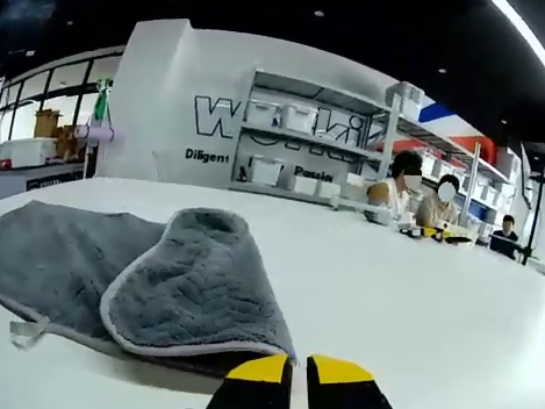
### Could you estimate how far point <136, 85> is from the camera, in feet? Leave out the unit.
7.4

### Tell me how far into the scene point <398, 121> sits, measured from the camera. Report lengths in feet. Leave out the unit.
8.0

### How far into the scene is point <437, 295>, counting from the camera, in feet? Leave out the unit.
1.0

